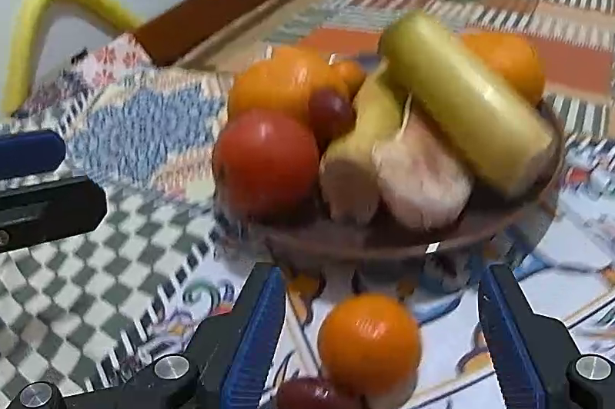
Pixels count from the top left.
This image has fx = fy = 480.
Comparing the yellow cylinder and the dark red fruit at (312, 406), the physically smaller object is the dark red fruit.
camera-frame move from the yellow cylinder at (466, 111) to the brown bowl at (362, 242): 5 cm left, 6 cm down and 1 cm back
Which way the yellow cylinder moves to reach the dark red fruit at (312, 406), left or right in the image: left.
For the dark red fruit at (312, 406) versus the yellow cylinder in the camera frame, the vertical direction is down.
